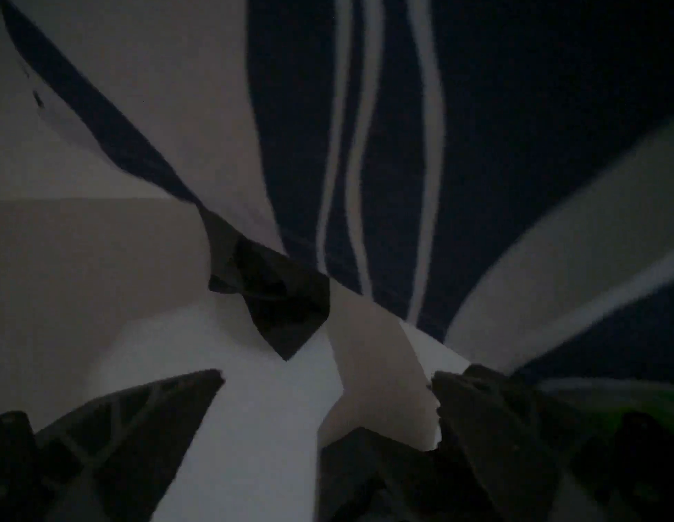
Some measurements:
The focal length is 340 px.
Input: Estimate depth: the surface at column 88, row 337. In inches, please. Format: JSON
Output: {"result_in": 12.2}
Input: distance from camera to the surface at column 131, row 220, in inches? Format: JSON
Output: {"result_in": 15.9}
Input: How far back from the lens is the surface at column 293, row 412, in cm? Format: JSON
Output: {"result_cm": 32.3}
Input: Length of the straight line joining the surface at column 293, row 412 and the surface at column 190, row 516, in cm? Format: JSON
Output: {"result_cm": 13.0}
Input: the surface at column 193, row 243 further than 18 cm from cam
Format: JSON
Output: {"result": true}
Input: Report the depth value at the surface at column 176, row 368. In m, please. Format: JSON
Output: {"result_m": 0.318}
